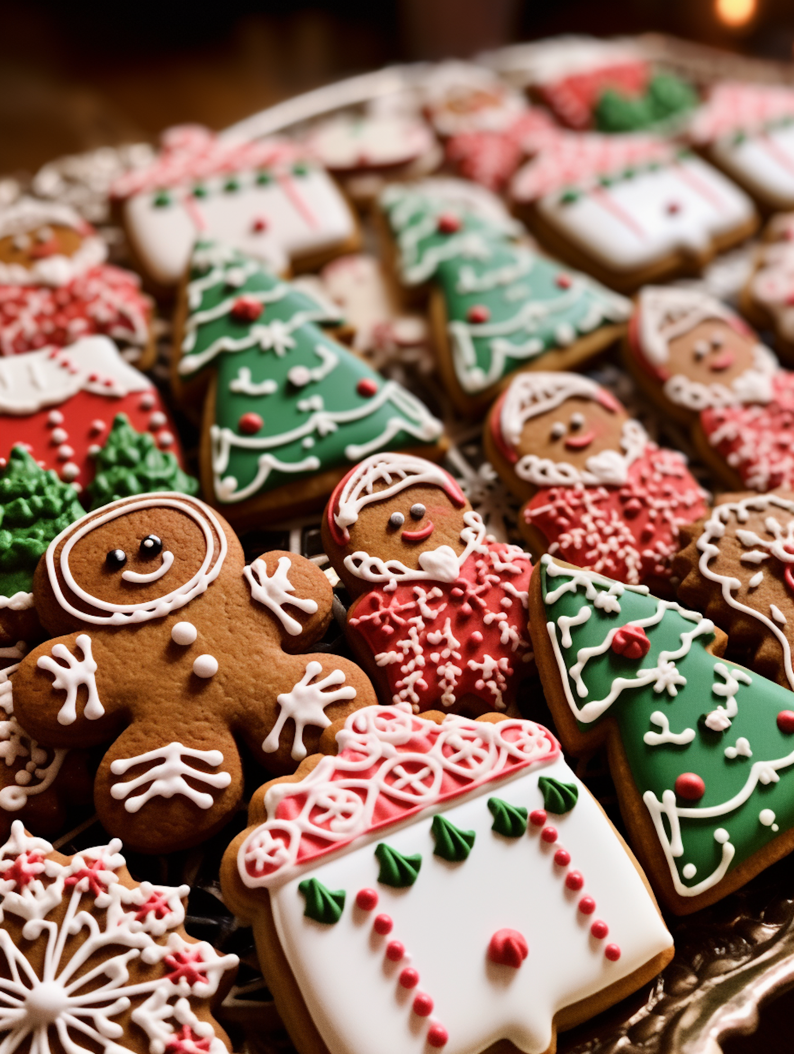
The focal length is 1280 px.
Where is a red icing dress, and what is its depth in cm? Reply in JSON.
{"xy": [452, 632], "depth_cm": 33.1}
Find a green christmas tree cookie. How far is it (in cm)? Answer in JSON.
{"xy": [281, 391], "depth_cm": 37.6}
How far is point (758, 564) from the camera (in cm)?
34.4
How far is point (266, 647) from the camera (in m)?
0.32
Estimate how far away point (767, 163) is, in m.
0.49
